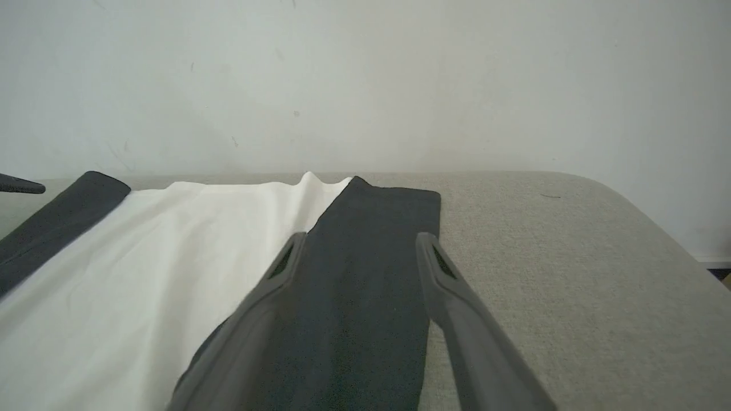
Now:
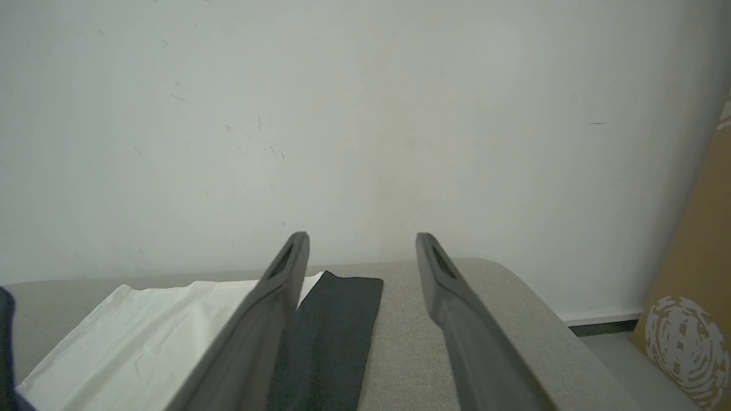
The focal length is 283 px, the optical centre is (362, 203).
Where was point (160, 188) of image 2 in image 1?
[131, 58]
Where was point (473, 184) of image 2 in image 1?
[580, 63]
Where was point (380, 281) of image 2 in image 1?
[436, 194]
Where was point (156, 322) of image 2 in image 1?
[113, 234]
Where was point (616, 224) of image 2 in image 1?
out of view
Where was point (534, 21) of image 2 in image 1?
out of view
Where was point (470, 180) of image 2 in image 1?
[578, 56]
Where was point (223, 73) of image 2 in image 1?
out of view
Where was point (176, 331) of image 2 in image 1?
[136, 249]
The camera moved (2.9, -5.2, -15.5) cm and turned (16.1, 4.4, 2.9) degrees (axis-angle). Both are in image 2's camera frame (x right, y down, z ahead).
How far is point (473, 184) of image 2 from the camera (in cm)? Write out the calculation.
In image 1: (580, 63)
Lens distortion: too large to triangulate
Estimated depth ≈ 59.6 cm
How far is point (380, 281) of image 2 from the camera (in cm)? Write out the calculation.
In image 1: (436, 194)
Lens distortion: small
With the camera's turn undone = (436, 194) rotated by (-16.1, -4.4, -2.9) degrees = (416, 271)
Shift in x = 416 − 380 = 36 px
Pixels from centre = 416 − 362 = 54 px
Depth = (focal length × move right − pixels from centre × move ahead) ÷ shift = (283 × 2.9 − 54 × (-15.5)) ÷ 36 = (820.7 − (-837)) ÷ 36 = 1657.7 ÷ 36 = 46.0 cm
